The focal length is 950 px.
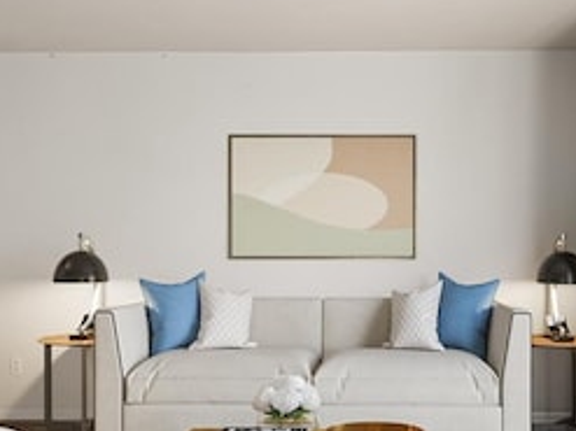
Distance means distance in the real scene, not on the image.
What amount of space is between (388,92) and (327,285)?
4.25 ft

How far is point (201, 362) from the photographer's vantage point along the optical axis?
16.5 ft

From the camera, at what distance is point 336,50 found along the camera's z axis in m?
6.08

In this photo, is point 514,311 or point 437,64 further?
point 437,64

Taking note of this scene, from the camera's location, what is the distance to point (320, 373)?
4942mm

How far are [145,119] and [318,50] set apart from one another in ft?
3.93

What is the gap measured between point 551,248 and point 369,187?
4.05 ft

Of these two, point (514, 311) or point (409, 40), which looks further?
point (409, 40)

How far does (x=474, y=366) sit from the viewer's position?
16.1 feet

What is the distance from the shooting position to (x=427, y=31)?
5546 mm

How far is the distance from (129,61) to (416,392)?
292cm

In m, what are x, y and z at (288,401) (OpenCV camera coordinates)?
(0.00, 0.70, 3.54)

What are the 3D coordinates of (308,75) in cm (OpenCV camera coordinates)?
(14, -89, 613)

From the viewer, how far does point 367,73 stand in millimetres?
6089

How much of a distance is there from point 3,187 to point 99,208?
2.07ft

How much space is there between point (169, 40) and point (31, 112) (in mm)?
1084

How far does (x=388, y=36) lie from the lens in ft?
18.7

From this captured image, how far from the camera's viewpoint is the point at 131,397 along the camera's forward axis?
16.2 feet

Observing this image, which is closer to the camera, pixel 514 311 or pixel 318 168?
pixel 514 311

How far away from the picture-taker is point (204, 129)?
619 centimetres

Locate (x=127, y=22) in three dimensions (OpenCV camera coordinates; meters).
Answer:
(-0.89, -1.08, 5.47)
